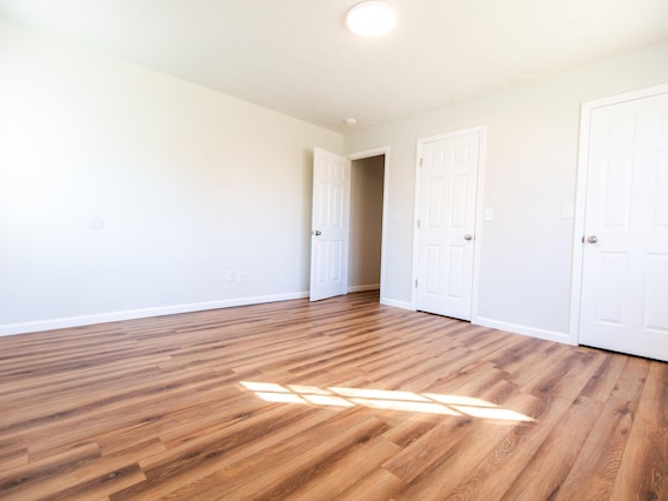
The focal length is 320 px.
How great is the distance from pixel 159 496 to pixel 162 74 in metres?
3.62

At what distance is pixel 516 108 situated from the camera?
3.13m

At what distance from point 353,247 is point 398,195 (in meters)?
1.39

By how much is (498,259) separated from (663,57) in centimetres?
197

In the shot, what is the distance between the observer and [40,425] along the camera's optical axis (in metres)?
1.50

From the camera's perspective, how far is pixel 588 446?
1.39m

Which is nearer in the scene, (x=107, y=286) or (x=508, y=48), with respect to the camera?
(x=508, y=48)

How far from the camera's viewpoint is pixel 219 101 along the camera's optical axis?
12.2 feet

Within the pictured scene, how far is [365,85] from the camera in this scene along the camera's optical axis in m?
3.33

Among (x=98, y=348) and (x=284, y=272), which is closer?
(x=98, y=348)

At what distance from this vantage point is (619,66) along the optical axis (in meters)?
2.58

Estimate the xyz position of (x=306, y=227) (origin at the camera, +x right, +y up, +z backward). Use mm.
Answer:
(-390, 332, -4680)

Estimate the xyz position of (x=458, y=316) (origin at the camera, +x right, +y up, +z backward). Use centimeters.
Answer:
(139, -74, -359)

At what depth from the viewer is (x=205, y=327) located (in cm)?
308

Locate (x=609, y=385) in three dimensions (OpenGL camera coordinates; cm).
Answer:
(175, -85, -200)

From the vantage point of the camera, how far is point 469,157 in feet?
11.4

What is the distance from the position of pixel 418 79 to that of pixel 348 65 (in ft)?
2.33

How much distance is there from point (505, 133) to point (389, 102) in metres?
1.30

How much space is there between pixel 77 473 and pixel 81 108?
2981mm

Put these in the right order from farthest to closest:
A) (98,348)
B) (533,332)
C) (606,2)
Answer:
(533,332) → (98,348) → (606,2)

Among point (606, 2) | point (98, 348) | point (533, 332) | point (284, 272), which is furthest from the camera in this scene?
point (284, 272)

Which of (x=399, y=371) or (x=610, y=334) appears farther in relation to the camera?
(x=610, y=334)

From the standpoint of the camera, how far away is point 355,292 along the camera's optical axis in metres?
5.31
